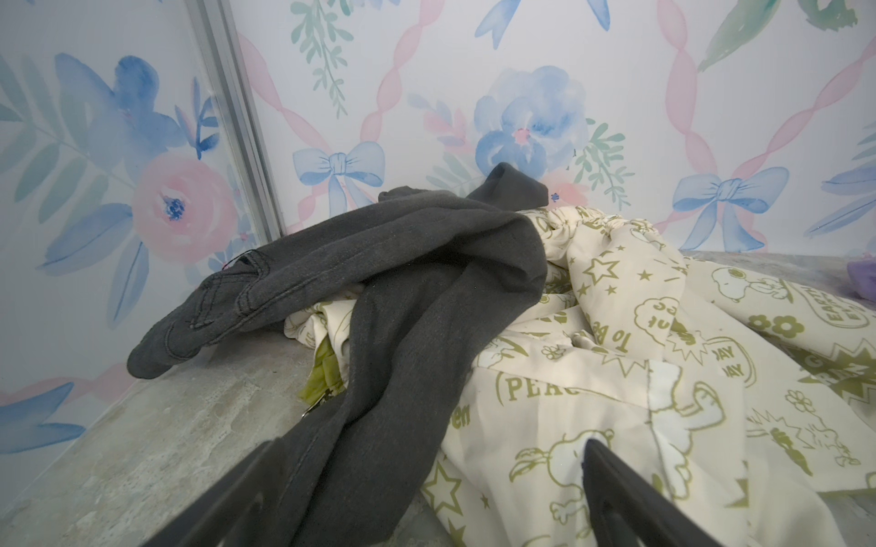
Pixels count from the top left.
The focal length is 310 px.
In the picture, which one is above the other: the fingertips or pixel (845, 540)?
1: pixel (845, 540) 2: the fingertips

2

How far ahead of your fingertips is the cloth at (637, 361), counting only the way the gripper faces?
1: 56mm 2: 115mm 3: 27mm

1

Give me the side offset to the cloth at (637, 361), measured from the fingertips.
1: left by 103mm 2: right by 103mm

2

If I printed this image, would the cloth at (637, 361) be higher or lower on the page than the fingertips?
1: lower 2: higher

2

